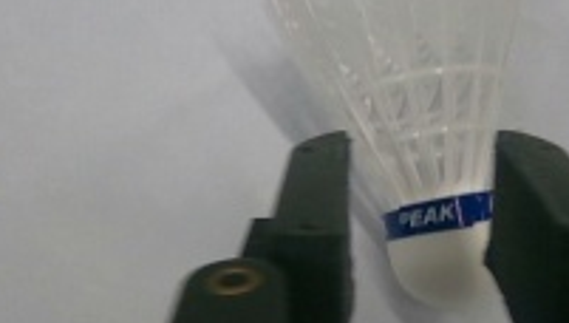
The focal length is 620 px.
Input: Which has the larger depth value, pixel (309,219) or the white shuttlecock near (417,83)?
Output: The white shuttlecock near (417,83)
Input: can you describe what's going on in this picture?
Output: a dark gripper with two jaws is positioned around the base of a white shuttlecock. the shuttlecock has a blue band with white lettering and a see-through skirt, and it's in front of a plain pale grey surface with a soft shadow to its left.
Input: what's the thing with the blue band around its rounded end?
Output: it's a white badminton shuttlecock.
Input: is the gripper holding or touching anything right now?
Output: its open jaws are on either side of the white shuttlecock's base, but it's hard to tell if they're actually touching it.
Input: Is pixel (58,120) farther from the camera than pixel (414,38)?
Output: Yes
